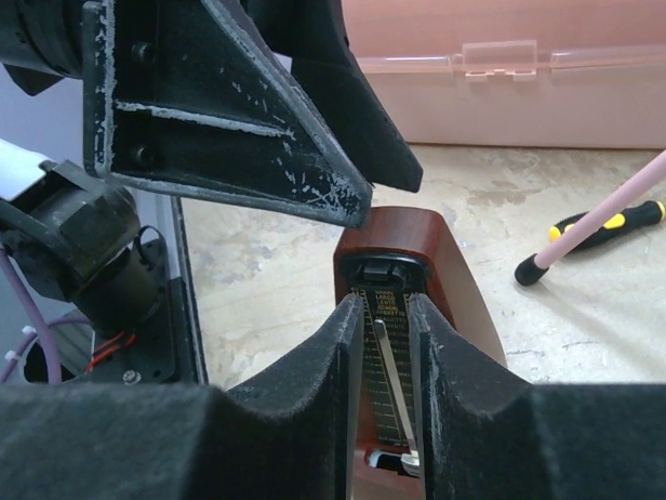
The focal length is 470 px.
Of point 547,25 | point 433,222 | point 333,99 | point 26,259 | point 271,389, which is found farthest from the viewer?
point 547,25

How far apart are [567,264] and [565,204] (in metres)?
0.080

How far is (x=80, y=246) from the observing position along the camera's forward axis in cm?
36.6

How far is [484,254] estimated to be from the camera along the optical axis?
1.350 feet

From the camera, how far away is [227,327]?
0.436m

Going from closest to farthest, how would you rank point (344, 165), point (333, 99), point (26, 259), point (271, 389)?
point (271, 389)
point (344, 165)
point (333, 99)
point (26, 259)

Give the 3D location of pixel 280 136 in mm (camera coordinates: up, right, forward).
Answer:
(34, -15, 145)

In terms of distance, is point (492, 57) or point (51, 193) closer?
point (51, 193)

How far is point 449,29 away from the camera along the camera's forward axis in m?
0.438

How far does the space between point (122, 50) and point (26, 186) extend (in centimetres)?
27.3

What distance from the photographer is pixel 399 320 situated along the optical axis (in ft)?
0.590

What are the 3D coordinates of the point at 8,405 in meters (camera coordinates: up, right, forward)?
(-0.011, -0.023, 0.036)

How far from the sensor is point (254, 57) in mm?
139

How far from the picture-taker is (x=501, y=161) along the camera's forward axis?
0.502 meters

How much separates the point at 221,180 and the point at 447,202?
0.355 m

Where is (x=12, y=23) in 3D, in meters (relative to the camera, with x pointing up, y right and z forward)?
(0.088, -0.123, 0.198)

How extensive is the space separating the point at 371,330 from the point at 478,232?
0.280 m

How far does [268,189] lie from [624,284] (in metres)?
0.323

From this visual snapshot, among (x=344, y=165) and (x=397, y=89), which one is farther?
(x=397, y=89)

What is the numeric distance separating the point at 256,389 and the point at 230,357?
34.7 centimetres

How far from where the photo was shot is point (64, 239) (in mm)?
358

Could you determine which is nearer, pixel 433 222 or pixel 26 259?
pixel 433 222

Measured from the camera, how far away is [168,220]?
582mm
